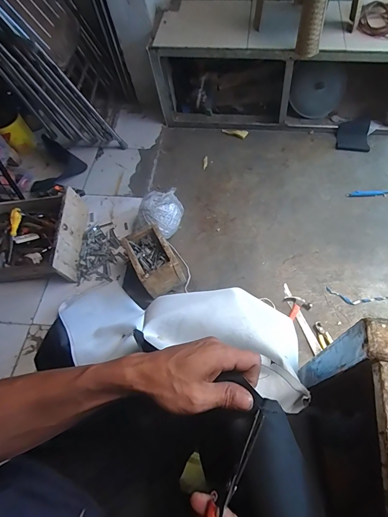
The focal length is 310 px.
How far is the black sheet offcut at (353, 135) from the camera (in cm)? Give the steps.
Edges: (336, 135), (367, 135)
Real span ~ 16.1 cm
Span in pixels = 367 - 336 = 31 px
Depth = focal length * real span / span in pixels = 310 * 16.1 / 31 = 161.0 cm
